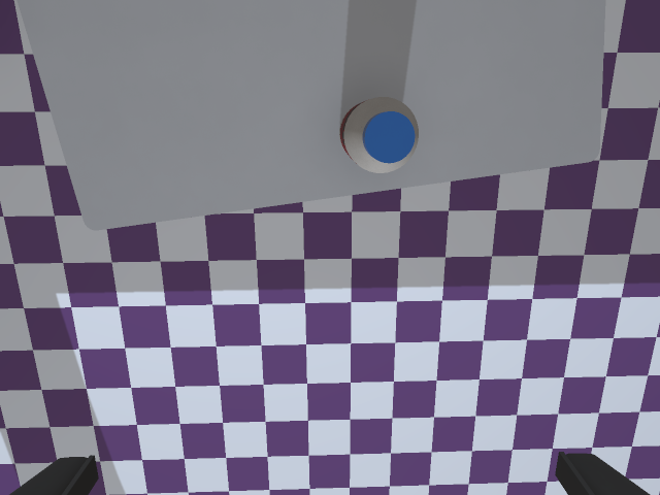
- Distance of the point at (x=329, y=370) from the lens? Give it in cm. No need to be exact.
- Close to 42 cm.
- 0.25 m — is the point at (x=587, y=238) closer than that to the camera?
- No
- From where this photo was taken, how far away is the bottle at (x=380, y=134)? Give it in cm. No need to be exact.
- 26 cm.
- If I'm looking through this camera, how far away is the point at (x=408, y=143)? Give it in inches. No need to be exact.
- Looks like 10 in.
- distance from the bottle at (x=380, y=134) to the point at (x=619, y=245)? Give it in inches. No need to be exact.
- It comes to 11 in.
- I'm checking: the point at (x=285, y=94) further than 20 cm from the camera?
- Yes
